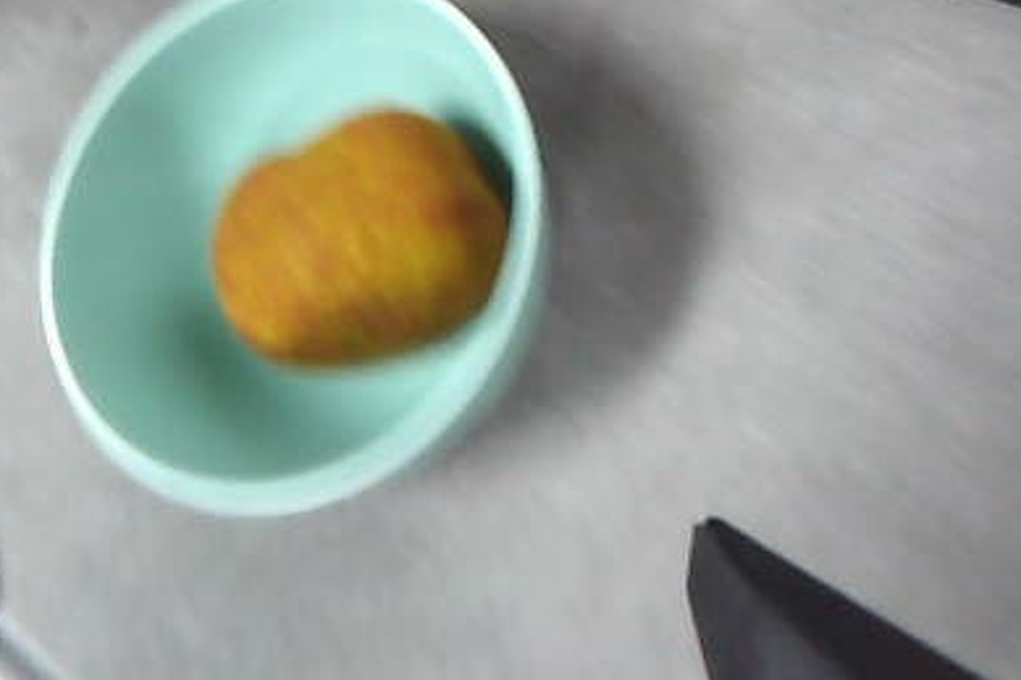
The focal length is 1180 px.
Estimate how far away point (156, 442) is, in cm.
26.8
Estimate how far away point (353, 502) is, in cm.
28.9
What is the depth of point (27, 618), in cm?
31.9
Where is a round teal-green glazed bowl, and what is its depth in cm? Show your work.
Position in the image: (282, 51)
Edges: (50, 356), (529, 117)
Size in pixels = sqrt((529 - 50)^2 + (356 - 117)^2) = 535 px
Physical size: about 12.3 cm
Depth = focal length * physical size / size in pixels = 1180 * 12.3 / 535 = 27.1 cm
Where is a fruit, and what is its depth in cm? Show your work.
Position in the image: (363, 240)
Edges: (227, 312), (486, 182)
Size in pixels = sqrt((486 - 227)^2 + (312 - 182)^2) = 290 px
Physical size: about 6.6 cm
Depth = focal length * physical size / size in pixels = 1180 * 6.6 / 290 = 26.9 cm
